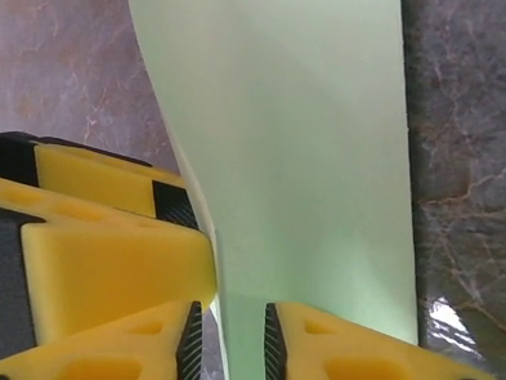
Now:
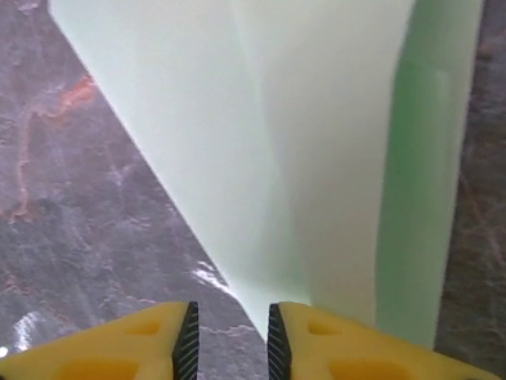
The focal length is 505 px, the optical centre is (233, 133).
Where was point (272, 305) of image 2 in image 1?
on the gripper
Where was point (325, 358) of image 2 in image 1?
on the gripper
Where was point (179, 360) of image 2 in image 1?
on the gripper
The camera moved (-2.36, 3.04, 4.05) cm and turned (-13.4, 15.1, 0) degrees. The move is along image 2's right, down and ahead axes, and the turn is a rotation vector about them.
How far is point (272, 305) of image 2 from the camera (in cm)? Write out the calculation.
Same point in image 1: it moves with the camera, so can't triangulate
Estimated depth: about 9.0 cm
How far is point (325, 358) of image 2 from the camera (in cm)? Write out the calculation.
Same point in image 1: it moves with the camera, so can't triangulate
Estimated depth: about 6.8 cm
